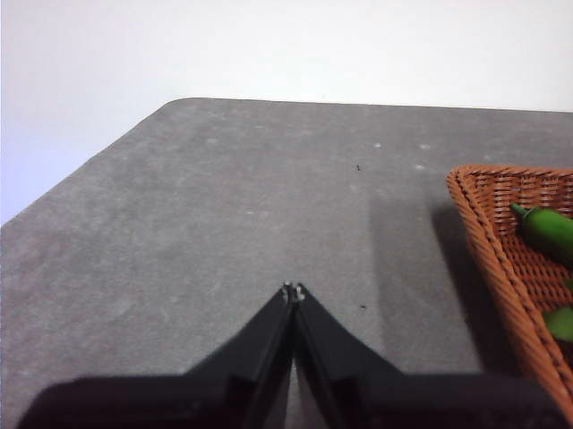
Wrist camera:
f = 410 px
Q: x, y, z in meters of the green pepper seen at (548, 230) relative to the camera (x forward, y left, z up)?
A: (0.327, -0.204, -0.012)
